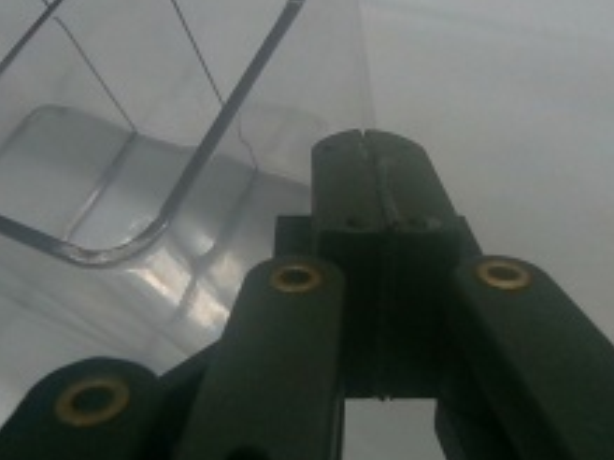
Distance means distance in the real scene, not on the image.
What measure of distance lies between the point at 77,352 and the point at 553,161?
132 mm

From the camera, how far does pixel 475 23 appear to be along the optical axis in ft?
0.611

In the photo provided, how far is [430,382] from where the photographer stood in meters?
0.085

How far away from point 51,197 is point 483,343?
0.153m

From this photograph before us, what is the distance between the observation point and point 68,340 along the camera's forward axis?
0.522ft

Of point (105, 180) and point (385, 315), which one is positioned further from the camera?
point (105, 180)

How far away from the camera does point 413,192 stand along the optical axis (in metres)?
0.093

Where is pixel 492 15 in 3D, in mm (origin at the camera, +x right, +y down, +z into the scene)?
(59, -68, 187)

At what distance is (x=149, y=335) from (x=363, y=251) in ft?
0.261

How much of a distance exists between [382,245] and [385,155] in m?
0.031

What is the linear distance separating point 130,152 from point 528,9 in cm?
13.2

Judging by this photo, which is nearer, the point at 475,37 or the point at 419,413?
the point at 419,413

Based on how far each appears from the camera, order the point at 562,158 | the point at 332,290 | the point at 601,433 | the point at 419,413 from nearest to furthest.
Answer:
the point at 601,433, the point at 332,290, the point at 419,413, the point at 562,158

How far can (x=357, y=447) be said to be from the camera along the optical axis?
0.135m

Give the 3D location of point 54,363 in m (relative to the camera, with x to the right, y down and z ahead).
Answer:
(-0.063, 0.033, 0.156)

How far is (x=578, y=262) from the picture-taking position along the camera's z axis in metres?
0.145

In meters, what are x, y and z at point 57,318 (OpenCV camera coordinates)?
(-0.065, 0.023, 0.161)

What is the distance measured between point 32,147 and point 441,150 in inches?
5.10

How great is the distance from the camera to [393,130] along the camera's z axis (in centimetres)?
17.3

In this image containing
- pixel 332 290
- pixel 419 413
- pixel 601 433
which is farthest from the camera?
pixel 419 413

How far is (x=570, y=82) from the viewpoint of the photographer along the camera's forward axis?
0.557ft

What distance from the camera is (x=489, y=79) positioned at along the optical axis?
0.575 ft

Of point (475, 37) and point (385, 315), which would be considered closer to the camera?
point (385, 315)
